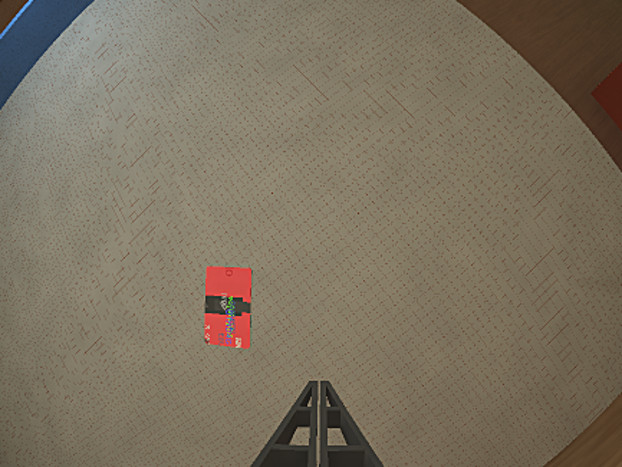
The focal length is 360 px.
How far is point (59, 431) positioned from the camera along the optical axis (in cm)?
40.2

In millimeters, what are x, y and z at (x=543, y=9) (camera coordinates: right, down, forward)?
(1078, -1051, 1183)

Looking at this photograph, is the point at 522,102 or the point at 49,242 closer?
the point at 522,102

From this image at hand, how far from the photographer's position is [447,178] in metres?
0.34

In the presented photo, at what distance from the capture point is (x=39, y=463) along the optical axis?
40.7 cm

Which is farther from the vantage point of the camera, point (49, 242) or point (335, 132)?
point (49, 242)

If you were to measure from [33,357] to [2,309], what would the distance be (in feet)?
0.40

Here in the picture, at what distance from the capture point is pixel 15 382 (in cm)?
43.1

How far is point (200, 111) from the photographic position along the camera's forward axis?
16.08 inches

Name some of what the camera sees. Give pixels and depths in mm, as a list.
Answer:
- card (227,306): 370 mm

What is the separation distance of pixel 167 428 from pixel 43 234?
1.119ft

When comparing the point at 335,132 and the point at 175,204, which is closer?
the point at 335,132

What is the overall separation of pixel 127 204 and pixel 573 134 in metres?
0.55

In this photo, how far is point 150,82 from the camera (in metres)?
0.43

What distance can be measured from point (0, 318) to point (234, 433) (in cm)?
48.0

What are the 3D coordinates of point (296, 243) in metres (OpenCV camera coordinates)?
(-0.015, 0.010, 0.365)

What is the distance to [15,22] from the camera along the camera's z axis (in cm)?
41.0

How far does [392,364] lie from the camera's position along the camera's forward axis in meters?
0.33
